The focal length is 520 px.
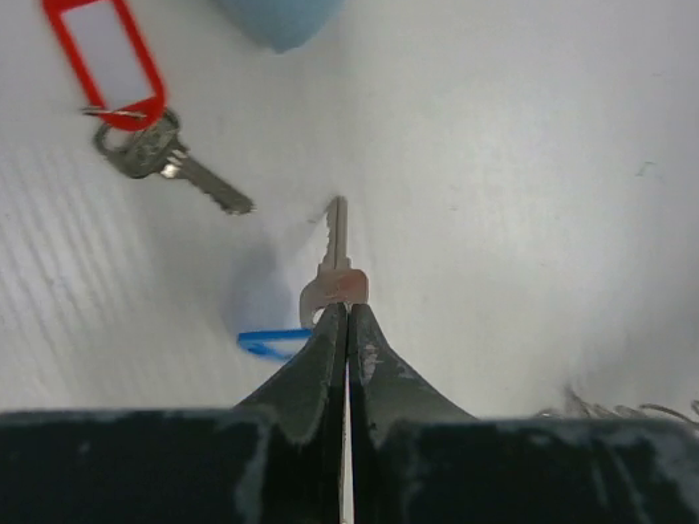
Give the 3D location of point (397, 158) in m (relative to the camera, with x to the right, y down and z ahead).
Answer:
(0.018, -0.038, 0.190)

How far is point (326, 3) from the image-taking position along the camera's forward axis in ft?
0.48

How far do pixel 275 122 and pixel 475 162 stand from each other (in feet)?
0.26

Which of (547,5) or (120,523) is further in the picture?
(547,5)

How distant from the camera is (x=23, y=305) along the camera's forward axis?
0.16 metres

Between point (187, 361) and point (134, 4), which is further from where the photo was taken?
point (187, 361)

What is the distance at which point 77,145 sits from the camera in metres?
0.15

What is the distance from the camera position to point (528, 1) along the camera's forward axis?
195 mm

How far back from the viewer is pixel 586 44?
0.21 m

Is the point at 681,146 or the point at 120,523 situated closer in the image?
the point at 120,523

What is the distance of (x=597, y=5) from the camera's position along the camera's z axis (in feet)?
0.68

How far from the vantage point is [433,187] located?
7.80 inches

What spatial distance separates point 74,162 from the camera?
15.4cm

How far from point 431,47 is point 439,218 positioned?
0.06 m

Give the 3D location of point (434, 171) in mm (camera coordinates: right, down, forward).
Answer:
(32, -35, 197)

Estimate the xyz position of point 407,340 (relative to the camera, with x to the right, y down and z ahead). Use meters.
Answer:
(0.023, 0.031, 0.209)

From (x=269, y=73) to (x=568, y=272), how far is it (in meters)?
0.15

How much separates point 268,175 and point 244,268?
0.03m

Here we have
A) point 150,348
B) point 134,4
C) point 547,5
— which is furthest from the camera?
point 547,5

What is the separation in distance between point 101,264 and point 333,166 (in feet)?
0.27

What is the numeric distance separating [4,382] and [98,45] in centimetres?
10.6

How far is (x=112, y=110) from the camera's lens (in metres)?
0.15

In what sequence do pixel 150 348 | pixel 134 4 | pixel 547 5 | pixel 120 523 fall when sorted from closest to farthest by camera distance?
pixel 120 523 → pixel 134 4 → pixel 150 348 → pixel 547 5
